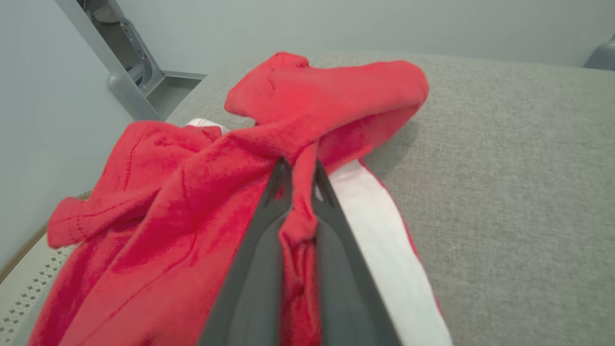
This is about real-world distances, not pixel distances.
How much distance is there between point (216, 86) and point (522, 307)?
0.265m

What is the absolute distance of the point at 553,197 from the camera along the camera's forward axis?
0.490 feet

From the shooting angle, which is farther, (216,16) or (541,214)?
(216,16)

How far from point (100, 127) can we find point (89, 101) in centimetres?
5.2

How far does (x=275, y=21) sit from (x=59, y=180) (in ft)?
1.599

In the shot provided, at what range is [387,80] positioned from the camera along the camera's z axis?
0.479ft

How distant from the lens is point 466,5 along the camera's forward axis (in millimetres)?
429

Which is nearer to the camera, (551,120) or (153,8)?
(551,120)

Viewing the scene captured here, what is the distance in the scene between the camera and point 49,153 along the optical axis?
0.405 metres

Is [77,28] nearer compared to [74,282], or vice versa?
[74,282]

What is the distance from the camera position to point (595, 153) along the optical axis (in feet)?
0.530

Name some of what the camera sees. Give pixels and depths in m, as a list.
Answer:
- red garment (178, 211): 0.112 m

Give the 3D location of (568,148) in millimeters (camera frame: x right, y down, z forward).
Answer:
(149, -14, 165)

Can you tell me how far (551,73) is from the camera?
0.207 meters

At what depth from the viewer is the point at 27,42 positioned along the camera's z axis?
1.085ft

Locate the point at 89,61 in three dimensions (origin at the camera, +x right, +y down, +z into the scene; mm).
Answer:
(-362, -186, 419)

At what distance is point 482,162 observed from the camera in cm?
16.5

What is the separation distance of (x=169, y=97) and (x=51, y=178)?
1.253 ft
